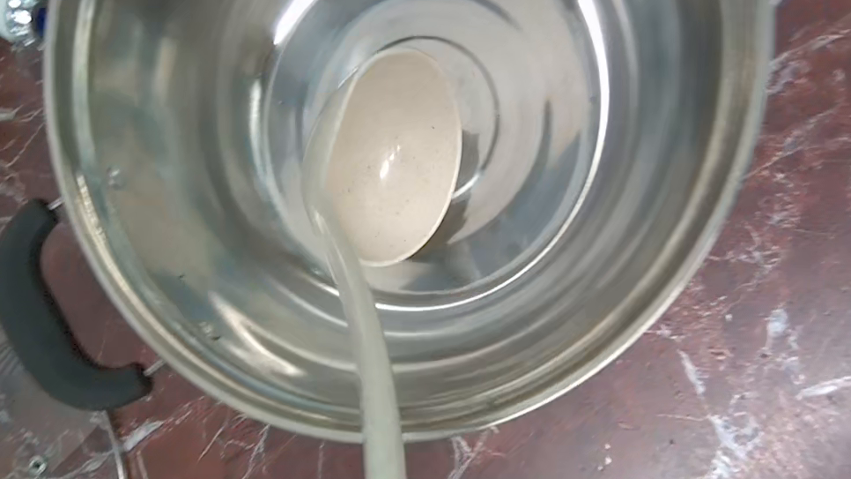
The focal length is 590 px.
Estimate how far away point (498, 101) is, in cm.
31.4
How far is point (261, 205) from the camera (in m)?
0.313
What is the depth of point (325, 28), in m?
0.326
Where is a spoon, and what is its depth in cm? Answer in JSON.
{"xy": [389, 161], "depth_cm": 26.0}
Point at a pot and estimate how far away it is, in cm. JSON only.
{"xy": [742, 79], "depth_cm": 18.7}
